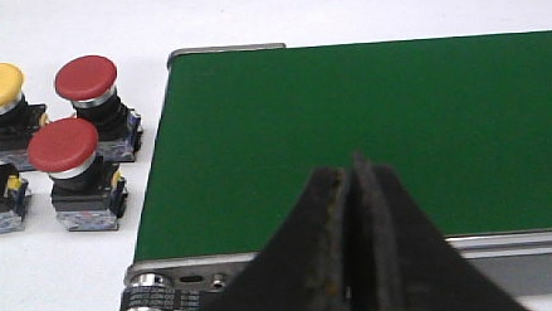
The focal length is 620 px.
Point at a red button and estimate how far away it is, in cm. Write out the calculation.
Pixel: (87, 77)
Edges: (55, 78), (115, 78)
Span in pixels = 115 - 55 = 60 px
True span: about 3.7 cm
Distance = focal length * true span / span in pixels = 620 * 3.7 / 60 = 38.2 cm
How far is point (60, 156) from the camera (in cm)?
34.8
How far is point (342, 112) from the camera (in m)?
0.38
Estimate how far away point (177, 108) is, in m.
0.38
